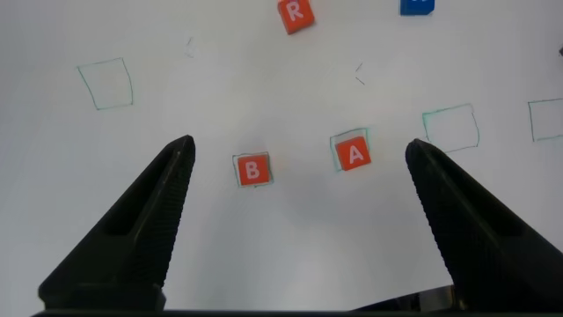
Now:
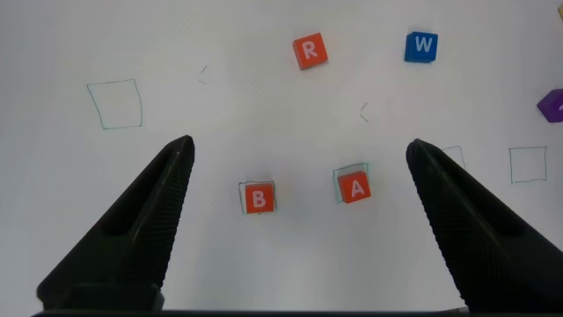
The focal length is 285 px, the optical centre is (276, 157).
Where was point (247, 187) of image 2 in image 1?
[240, 159]
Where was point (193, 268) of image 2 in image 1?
[193, 243]
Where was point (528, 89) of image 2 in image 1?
[547, 34]
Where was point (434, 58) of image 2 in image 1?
[432, 8]
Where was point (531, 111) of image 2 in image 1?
[551, 58]
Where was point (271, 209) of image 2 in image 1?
[266, 180]
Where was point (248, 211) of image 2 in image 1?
[242, 183]
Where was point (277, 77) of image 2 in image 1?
[264, 43]
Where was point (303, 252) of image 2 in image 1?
[303, 224]
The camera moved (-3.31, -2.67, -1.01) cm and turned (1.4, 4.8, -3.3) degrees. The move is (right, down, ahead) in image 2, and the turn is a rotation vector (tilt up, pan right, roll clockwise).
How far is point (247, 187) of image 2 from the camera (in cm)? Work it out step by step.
Same point in image 1: (240, 159)
Lens distortion: small
Corrected for the turn = (240, 159) rotated by (-1.4, -4.8, 3.3) degrees = (215, 163)
Disparity in x = 215 − 247 = -32 px
Pixels from centre = 215 − 276 = -61 px
Depth = (focal length × move right − pixels from centre × move ahead) ÷ disparity = (285 × (-3.31) − (-61) × (-1.01)) ÷ (-32) = (-943.35 − 61.61) ÷ (-32) = -1004.96 ÷ (-32) = 31.4 cm
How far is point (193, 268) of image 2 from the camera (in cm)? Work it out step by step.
Same point in image 1: (193, 243)
Lens distortion: small
Corrected for the turn = (193, 243) rotated by (-1.4, -4.8, 3.3) degrees = (160, 248)
Disparity in x = 160 − 193 = -33 px
Pixels from centre = 160 − 276 = -116 px
Depth = (focal length × move right − pixels from centre × move ahead) ÷ disparity = (285 × (-3.31) − (-116) × (-1.01)) ÷ (-33) = (-943.35 − 117.16) ÷ (-33) = -1060.51 ÷ (-33) = 32.1 cm
